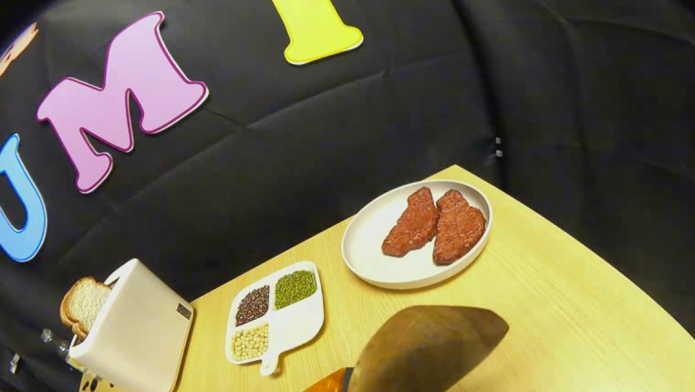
camera-to-pixel 357,189 distance ... 63.3 centimeters
pixel 221,169 depth (from camera) ... 52.9 centimeters
measured depth of pixel 291,297 ... 36.5 centimeters
Distance (pixel 158,78, pixel 291,297) ... 51.3 centimeters
